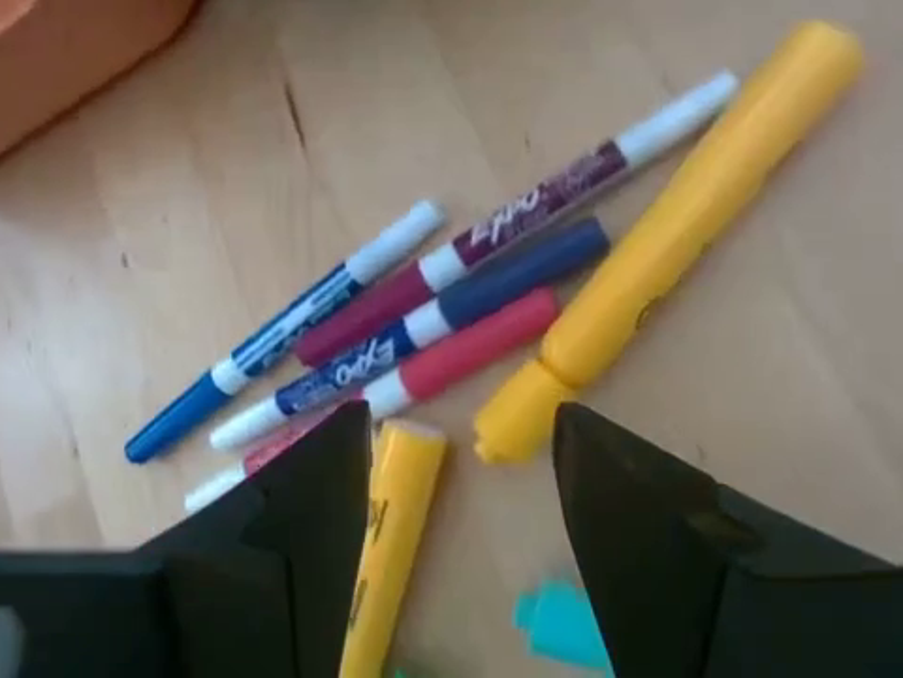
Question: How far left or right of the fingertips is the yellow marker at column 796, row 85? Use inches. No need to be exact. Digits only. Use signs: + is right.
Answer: 3

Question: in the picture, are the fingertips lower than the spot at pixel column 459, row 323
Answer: yes

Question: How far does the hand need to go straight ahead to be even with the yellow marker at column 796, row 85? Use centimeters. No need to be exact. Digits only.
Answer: 6

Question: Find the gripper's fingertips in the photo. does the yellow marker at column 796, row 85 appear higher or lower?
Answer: higher

